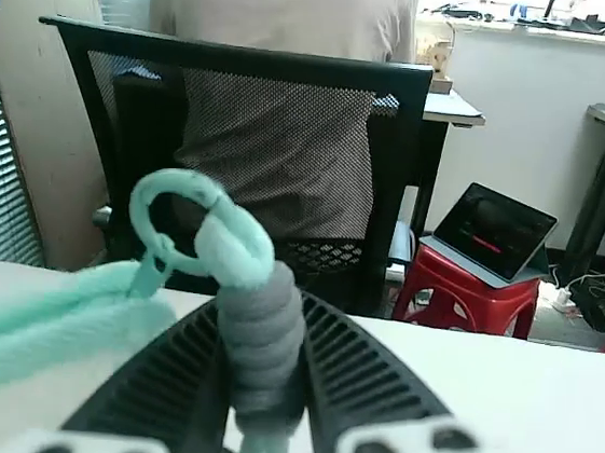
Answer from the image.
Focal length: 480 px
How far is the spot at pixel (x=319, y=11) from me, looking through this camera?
0.705 m

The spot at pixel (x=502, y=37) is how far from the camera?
1.752 m

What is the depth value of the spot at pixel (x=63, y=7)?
1.106 m

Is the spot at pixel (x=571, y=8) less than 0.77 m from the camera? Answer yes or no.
No

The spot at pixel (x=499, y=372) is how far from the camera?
0.415 m

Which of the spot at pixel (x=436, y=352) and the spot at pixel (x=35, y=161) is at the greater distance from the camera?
The spot at pixel (x=35, y=161)

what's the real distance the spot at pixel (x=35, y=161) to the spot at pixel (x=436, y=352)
1.001 m

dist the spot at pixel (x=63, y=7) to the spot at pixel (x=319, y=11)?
0.724 m

